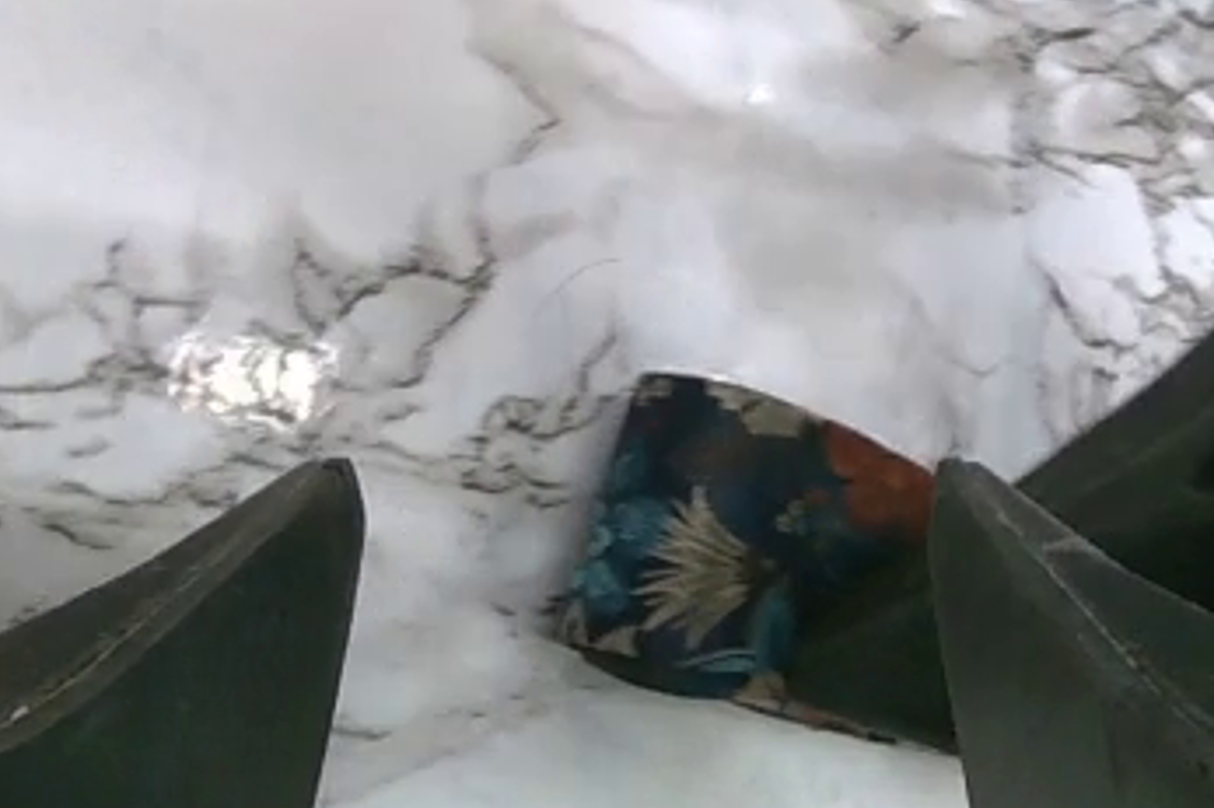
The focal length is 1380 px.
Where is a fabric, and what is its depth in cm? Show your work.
Position in the image: (743, 508)
Edge pixels: (696, 694), (799, 411)
Size in the image = √((799 − 696)² + (694 − 411)²) = 301 px
Actual size ≈ 4.1 cm
Distance = focal length × actual size / size in the image = 1380 × 4.1 / 301 = 18.8 cm
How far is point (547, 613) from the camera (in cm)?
20.7
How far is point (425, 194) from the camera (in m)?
0.203
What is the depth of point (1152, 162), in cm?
30.9
